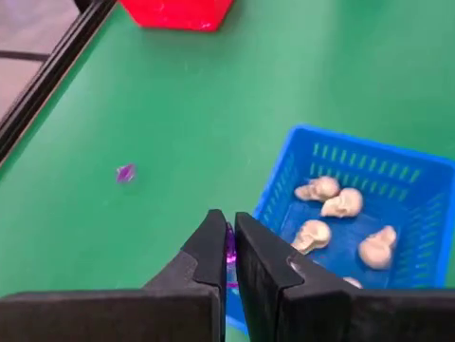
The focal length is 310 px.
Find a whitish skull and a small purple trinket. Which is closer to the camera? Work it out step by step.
Whitish skull: pixel (314, 237), depth ≈ 23.5 cm
Small purple trinket: pixel (126, 171), depth ≈ 33.0 cm
Compare the depths: 23.5 < 33.0
Answer: whitish skull
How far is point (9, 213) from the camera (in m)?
0.33
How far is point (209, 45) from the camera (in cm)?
40.1
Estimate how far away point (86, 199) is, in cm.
32.3
